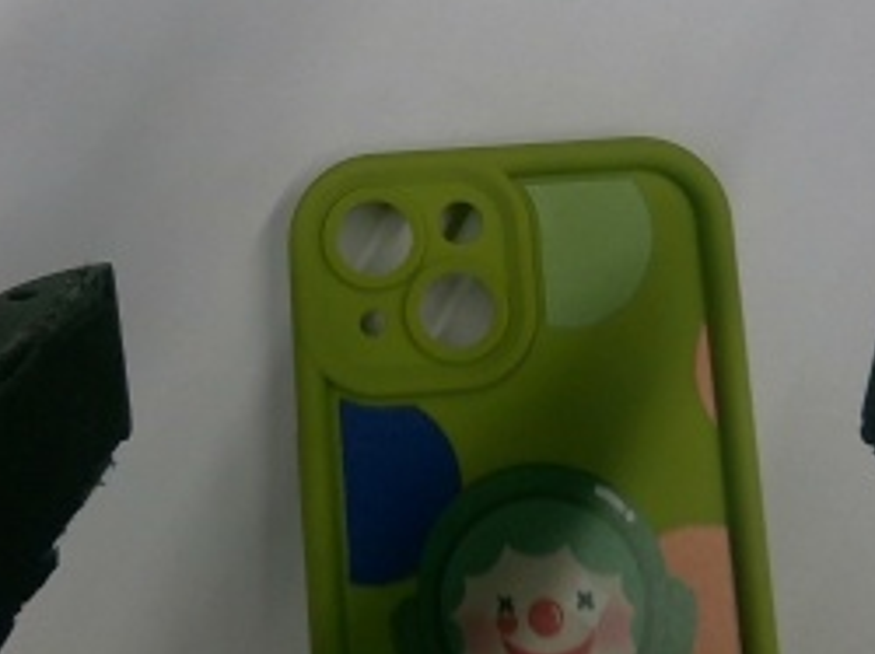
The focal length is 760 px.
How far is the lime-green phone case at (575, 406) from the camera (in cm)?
12.7
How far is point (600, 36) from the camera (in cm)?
14.4
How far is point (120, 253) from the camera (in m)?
0.140
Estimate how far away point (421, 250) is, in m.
0.128
